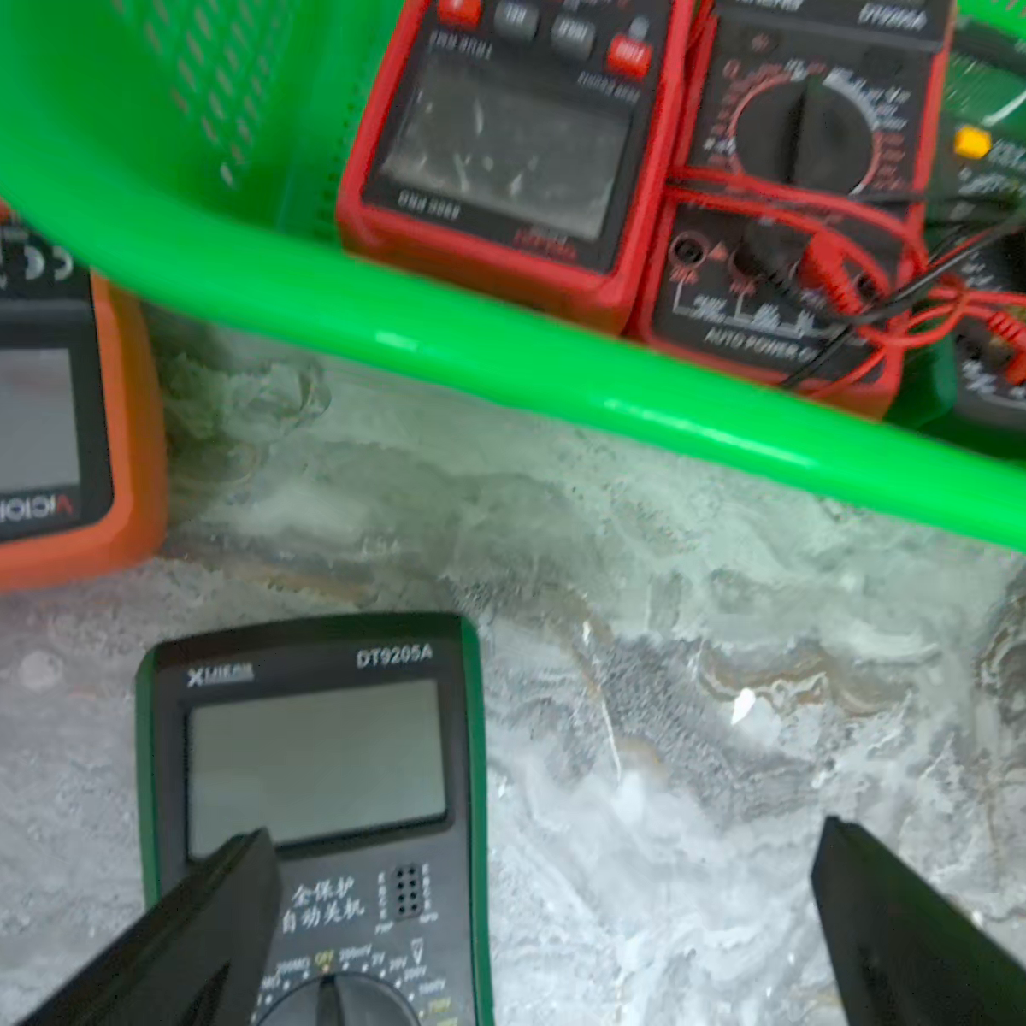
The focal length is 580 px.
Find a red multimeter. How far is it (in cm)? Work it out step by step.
Pixel: (511, 155)
Endpoints: (370, 101), (666, 169)
Apparent span = √((666 - 370)² + (169 - 101)²) = 304 px
Real span ≈ 7.6 cm
Depth = focal length × real span / apparent span = 580 × 7.6 / 304 = 14.5 cm
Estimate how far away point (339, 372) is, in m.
0.186
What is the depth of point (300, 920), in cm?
13.9
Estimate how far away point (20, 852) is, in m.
0.151
